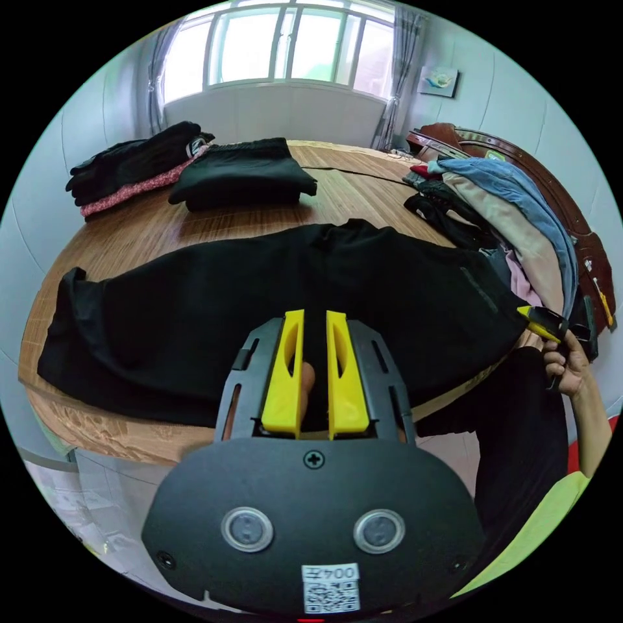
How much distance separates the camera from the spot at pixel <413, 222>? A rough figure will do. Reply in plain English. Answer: About 63 centimeters.
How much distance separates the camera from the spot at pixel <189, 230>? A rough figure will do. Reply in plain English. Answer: About 45 centimeters.
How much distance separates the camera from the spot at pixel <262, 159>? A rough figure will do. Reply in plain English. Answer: About 56 centimeters.
